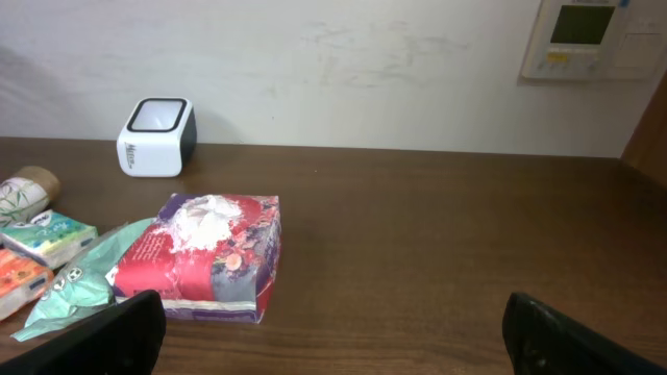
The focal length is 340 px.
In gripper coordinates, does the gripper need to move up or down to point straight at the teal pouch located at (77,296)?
Down
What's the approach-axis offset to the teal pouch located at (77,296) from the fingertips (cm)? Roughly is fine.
13 centimetres
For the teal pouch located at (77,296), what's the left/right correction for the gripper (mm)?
Left by 200 millimetres
